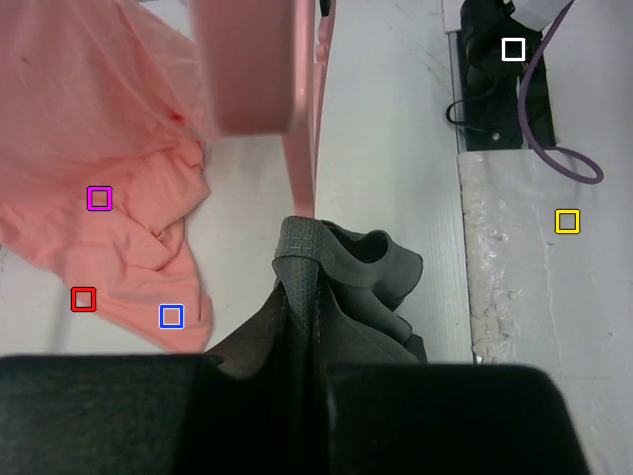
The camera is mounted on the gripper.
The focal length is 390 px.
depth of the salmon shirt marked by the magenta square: 57.5 cm
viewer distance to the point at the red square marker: 53.7 cm
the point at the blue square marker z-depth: 51.3 cm
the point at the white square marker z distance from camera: 41.7 cm
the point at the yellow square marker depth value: 47.1 cm
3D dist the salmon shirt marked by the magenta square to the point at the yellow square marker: 64.7 cm
